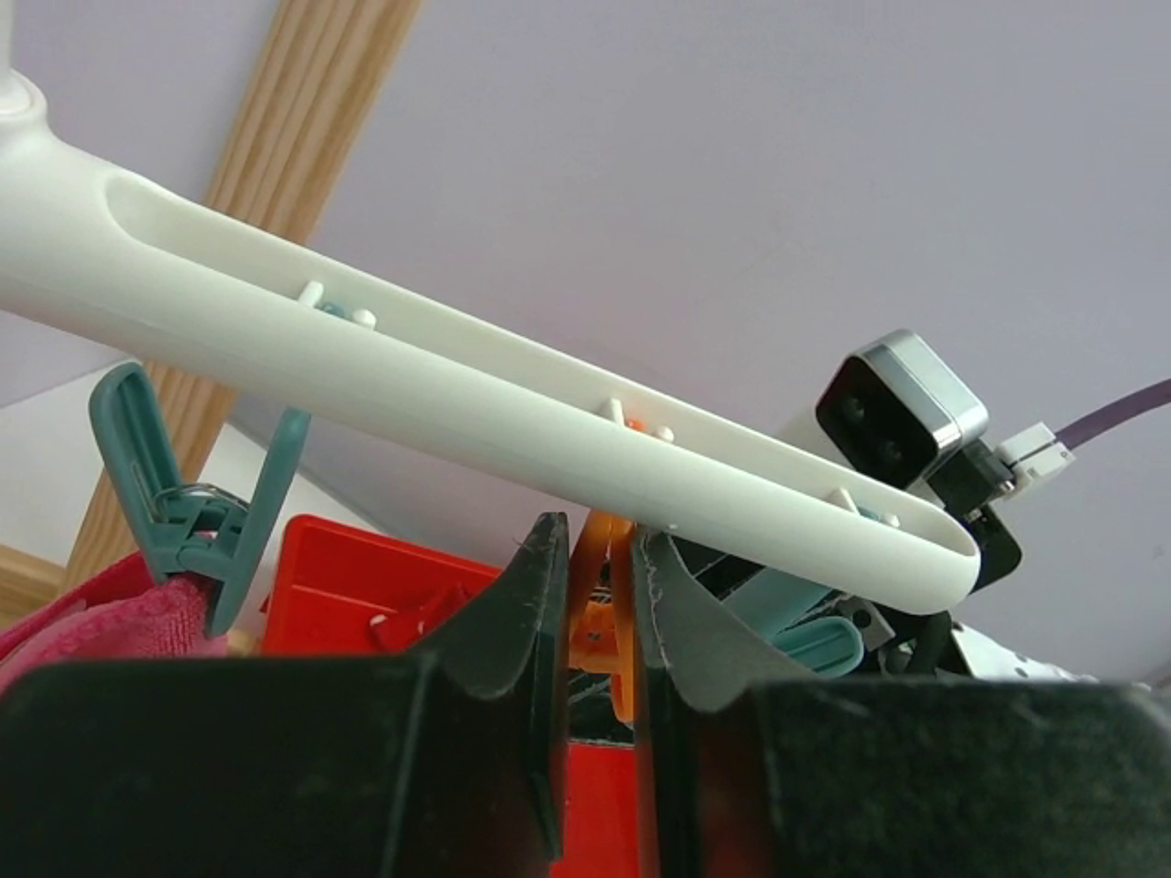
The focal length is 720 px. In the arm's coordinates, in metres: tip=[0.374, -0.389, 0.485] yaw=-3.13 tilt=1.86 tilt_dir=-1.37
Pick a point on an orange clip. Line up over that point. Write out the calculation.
Orange clip: at (613, 613)
Going straight down, the gripper lands at: (599, 532)
Offset right in the image ~ 0.004 m
Offset up in the image ~ -0.020 m
Image right, in the arm's axes = (cos(yaw), sin(yaw)) = (cos(-3.13), sin(-3.13)) = (-1.000, -0.012)
Image up, in the arm's axes = (-sin(yaw), cos(yaw)) = (0.012, -1.000)
Move = offset right * image right + offset up * image up = 0.004 * (-1.000, -0.012) + (-0.020) * (0.012, -1.000) = (-0.004, 0.020) m
Target = tip + move = (0.374, -0.389) + (-0.004, 0.020) = (0.370, -0.369) m
Distance to move = sqrt((-0.004)**2 + 0.020**2) = 0.02040 m
Lined up before moving (within 0.02 m)? 0.02040 >= 0.02, so no
